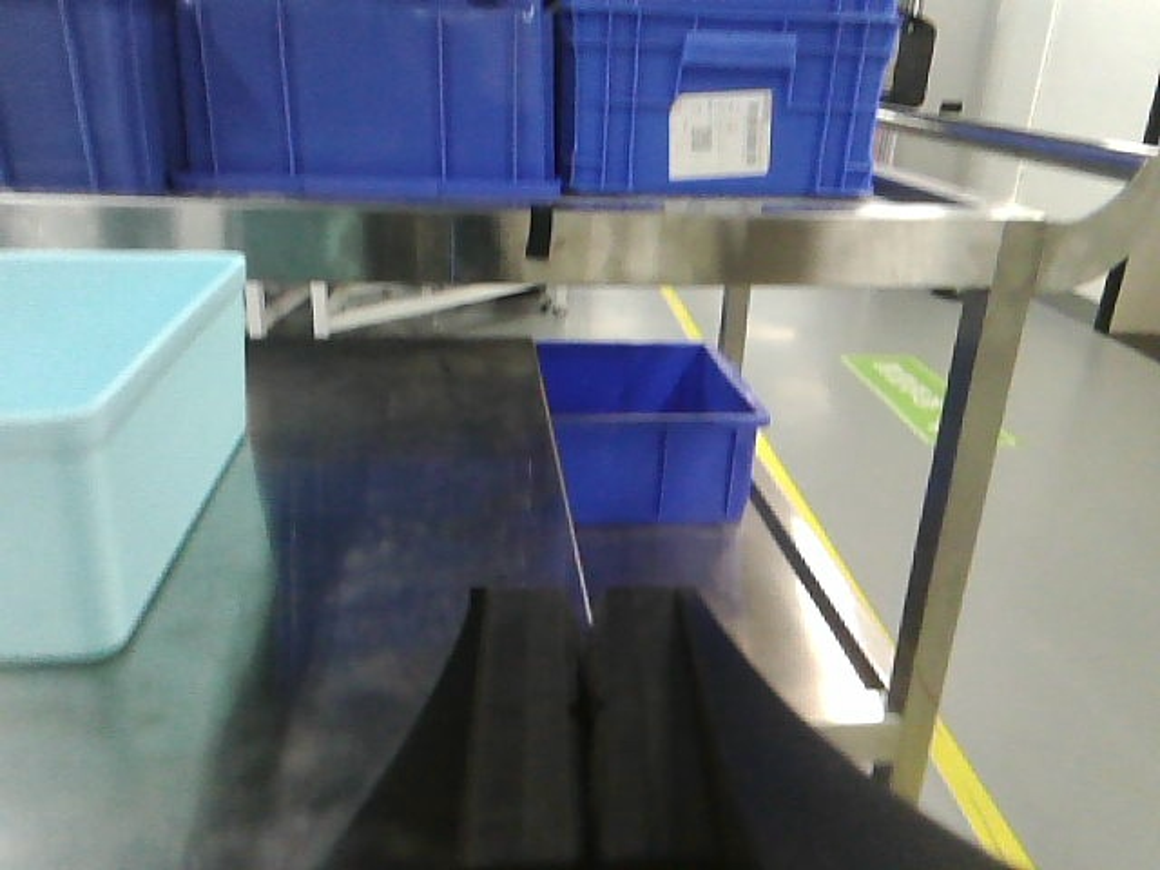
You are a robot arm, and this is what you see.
the white label, width
Report lengths in m. Round it. Just the number.
0.09
How far into the scene is the smaller blue crate, counting from the camera? Report lengths in m. Round it. Just the number.
1.17
depth of the white label
Report lengths in m. Round it. Just the number.
0.83
Can you measure the smaller blue crate to the white label? Report lengths in m. Round it. Just the number.
0.45
